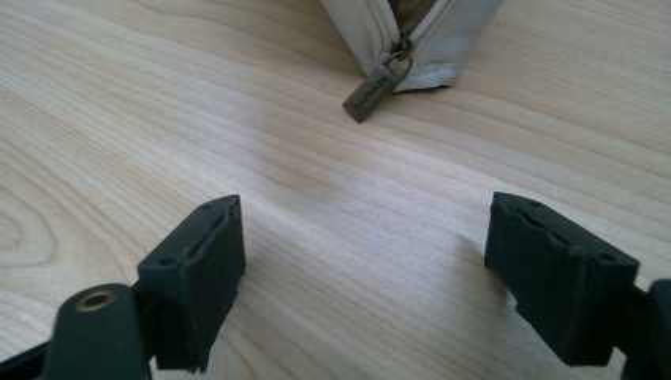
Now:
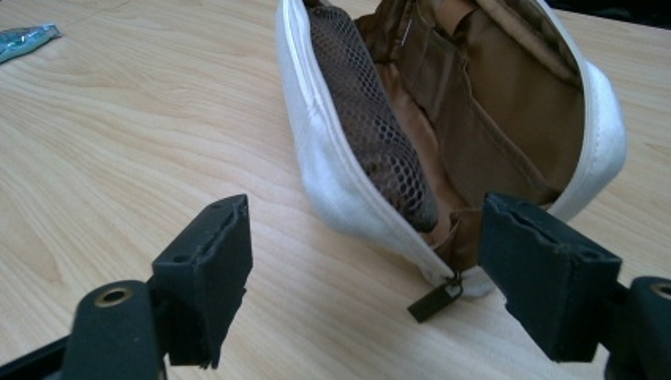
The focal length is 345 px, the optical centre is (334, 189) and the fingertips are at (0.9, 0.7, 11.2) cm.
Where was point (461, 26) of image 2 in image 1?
out of view
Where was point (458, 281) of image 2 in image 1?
[405, 50]
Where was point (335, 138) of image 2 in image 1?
out of view
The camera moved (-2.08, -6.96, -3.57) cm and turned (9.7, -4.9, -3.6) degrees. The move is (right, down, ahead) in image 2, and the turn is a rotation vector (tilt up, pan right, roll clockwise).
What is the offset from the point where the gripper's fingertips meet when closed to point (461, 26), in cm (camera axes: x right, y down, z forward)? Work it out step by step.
Same point in image 1: out of view, so can't triangulate
Depth ≈ 20.1 cm
Right of the camera = (x − centre x) × depth / focal length = (461 − 334) × 20.1 / 345 = 7.4 cm
Down from the camera = (y − centre y) × depth / focal length = (26 − 189) × 20.1 / 345 = -9.5 cm
Offset = (right, down, depth) − fingertips = (7.4, -9.5, 20.1) − (0.9, 0.7, 11.2) = (6.5, -10.2, 8.9) cm
If I closed now, would that point be between the fingertips? no
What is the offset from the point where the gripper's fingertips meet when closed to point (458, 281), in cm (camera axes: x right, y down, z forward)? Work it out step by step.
Same point in image 1: (405, 50)
Lens distortion: small
Corrected for the turn = (405, 50) rotated by (-9.7, 4.9, 3.6) degrees = (439, 117)
Parallax in y = 117 − 281 = -164 px
Pixels from centre = 117 − 189 = -72 px
Depth = (focal length × move down − pixels from centre × move ahead) / parallax = (345 × (-6.96) − (-72) × (-3.57)) / (-164) = (-2401.2 − 257.04) / (-164) = -2658.24 / (-164) = 16.2 cm
Right of the camera = (x − centre x) × depth / focal length = (458 − 334) × 16.2 / 345 = 5.8 cm
Down from the camera = (y − centre y) × depth / focal length = (281 − 189) × 16.2 / 345 = 4.3 cm
Offset = (right, down, depth) − fingertips = (5.8, 4.3, 16.2) − (0.9, 0.7, 11.2) = (4.9, 3.6, 5.0) cm
If I closed now, would that point be between the fingertips? no
